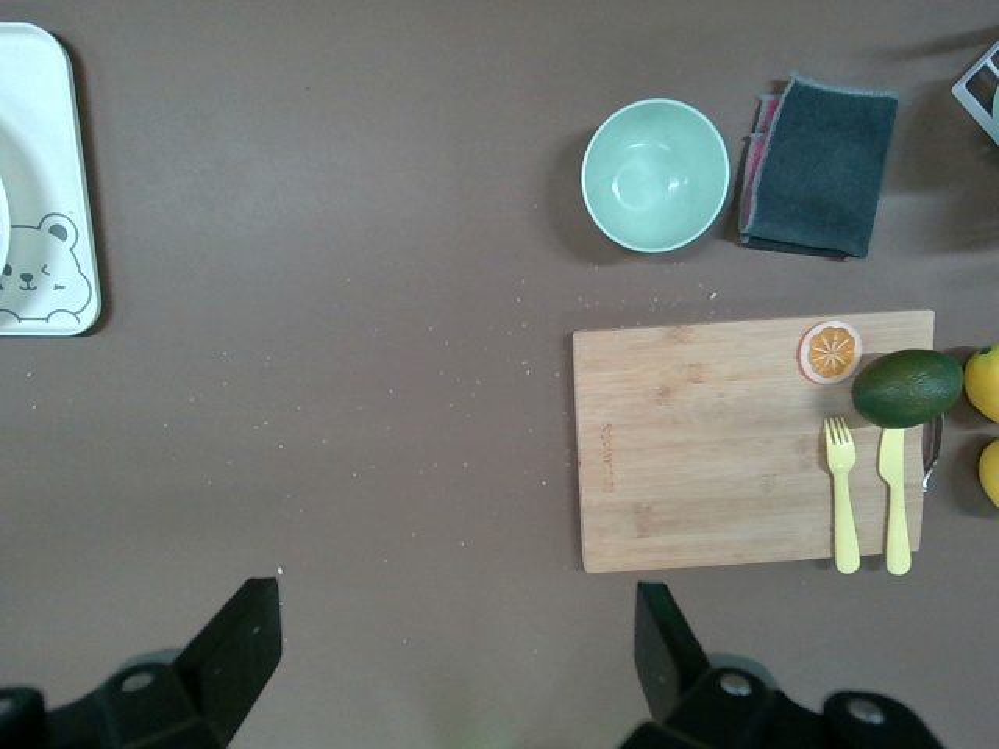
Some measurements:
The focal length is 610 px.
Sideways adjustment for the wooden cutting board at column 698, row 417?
0.197 m to the right
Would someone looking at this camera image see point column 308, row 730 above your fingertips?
no
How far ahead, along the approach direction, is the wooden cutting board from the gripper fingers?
0.398 m
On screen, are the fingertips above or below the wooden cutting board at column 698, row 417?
below
